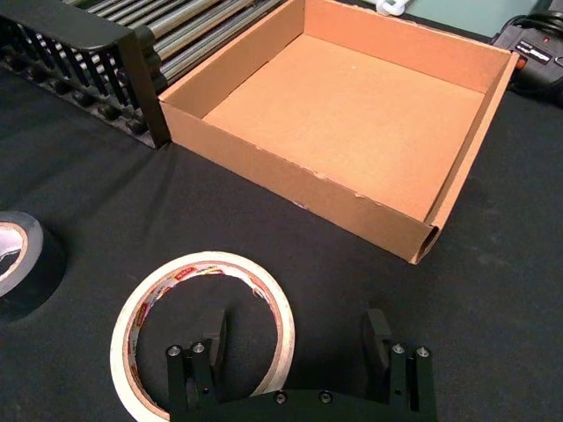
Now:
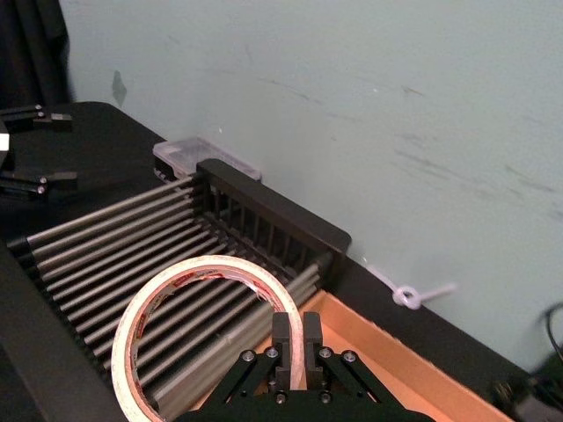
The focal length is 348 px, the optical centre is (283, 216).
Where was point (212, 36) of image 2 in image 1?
out of view
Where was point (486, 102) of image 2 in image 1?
out of view
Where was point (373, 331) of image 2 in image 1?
[356, 14]
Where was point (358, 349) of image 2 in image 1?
[345, 47]
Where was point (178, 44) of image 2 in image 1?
out of view
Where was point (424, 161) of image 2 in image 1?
out of view
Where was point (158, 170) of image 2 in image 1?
out of view
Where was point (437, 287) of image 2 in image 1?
out of view
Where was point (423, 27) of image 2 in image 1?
out of view
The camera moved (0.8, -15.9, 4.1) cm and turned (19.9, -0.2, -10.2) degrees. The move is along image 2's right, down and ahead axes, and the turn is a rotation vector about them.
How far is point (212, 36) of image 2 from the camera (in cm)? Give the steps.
In image 1: out of view, so can't triangulate
Depth ~ 48.4 cm
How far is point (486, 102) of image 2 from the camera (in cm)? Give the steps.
In image 1: out of view, so can't triangulate
Depth ~ 27.9 cm
